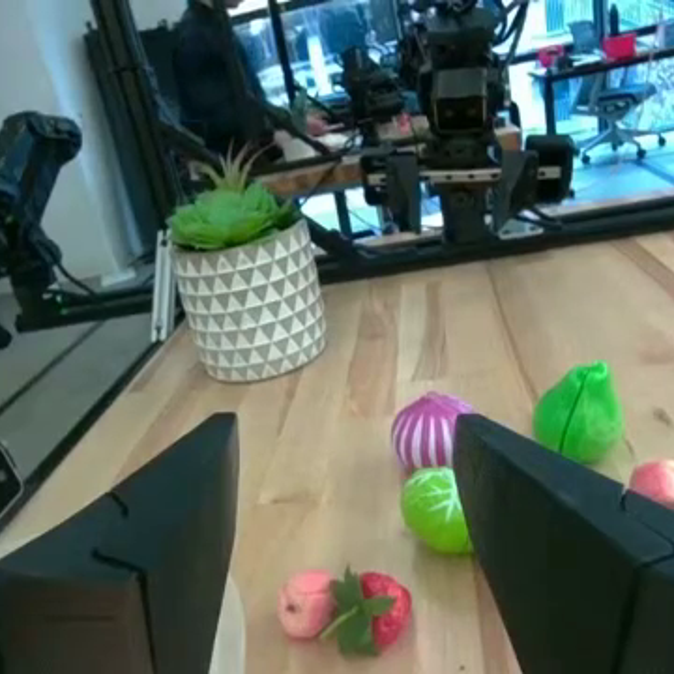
Q: would the gripper's fingertips end up beyond the green toy cabbage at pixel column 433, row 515 after going 80mm forward?
A: no
Q: which way do i move the gripper sideways to get away from the magenta striped onion?
A: left
Q: Please indicate whether the green toy cabbage is to the right or left of the gripper jaws in the image.
A: right
